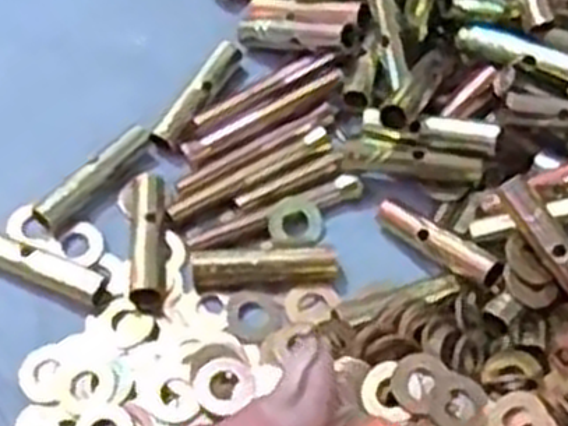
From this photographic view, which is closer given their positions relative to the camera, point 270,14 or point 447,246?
point 447,246

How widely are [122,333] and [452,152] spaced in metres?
0.113

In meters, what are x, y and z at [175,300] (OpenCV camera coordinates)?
(-0.032, 0.026, 0.326)

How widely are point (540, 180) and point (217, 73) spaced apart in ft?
0.364

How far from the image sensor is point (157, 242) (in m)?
0.327

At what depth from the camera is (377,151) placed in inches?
13.36

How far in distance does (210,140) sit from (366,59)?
0.184 ft

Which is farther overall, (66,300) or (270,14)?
(270,14)

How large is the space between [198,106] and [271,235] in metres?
0.050

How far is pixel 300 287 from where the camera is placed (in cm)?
32.7

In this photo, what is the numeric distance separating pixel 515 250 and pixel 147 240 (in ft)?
0.350

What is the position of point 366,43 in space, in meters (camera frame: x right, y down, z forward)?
(0.026, -0.054, 0.353)

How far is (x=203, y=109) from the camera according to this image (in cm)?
35.2

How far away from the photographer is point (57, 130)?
349 millimetres

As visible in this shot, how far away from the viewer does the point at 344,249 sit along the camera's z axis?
1.101ft

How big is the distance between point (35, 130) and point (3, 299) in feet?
0.189

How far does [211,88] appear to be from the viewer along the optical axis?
0.356 metres

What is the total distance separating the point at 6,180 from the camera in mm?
341

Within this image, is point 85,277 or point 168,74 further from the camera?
point 168,74

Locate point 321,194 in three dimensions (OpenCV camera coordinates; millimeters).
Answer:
(12, -6, 341)

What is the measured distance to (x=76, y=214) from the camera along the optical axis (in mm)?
336
